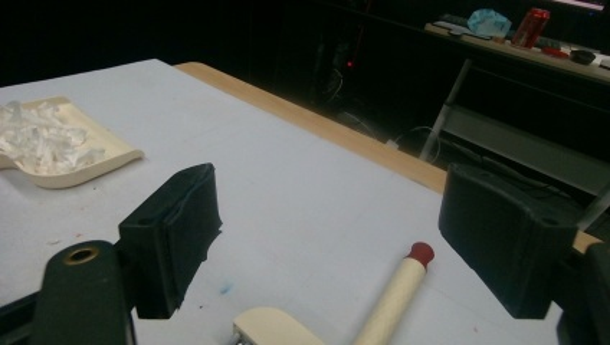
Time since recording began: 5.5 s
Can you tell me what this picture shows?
A dark two-jawed gripper hovers over a pale tabletop holding a cream dustpan with crumpled white scraps and a cream rod with a red end, with a dim room behind.
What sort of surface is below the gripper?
A pale tabletop with a wooden edge
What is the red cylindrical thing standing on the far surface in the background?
It looks like a red drink can.
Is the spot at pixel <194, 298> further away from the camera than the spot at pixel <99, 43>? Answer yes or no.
No
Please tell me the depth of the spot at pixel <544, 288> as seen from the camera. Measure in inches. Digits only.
3
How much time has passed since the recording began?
5.5 seconds
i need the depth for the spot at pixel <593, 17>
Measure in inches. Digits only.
47
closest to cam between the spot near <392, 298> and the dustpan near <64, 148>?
spot near <392, 298>
